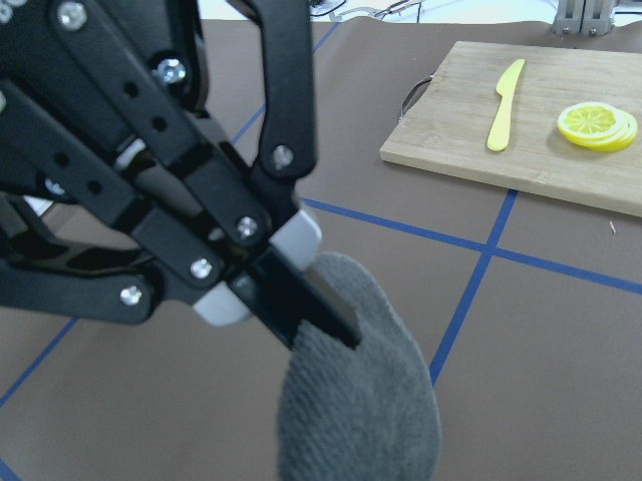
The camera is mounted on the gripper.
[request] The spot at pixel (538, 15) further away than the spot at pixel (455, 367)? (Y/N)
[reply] Y
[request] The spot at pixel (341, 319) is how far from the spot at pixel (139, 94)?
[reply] 8.0cm
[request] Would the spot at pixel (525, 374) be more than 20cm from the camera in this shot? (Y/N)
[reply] Y
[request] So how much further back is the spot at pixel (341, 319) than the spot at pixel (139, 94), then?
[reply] 2.8cm
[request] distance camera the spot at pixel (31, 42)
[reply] 10.5cm
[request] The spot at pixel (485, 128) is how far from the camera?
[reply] 53.3cm
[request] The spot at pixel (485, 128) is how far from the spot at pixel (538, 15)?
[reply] 28.3cm
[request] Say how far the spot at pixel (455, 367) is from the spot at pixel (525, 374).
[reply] 5.3cm
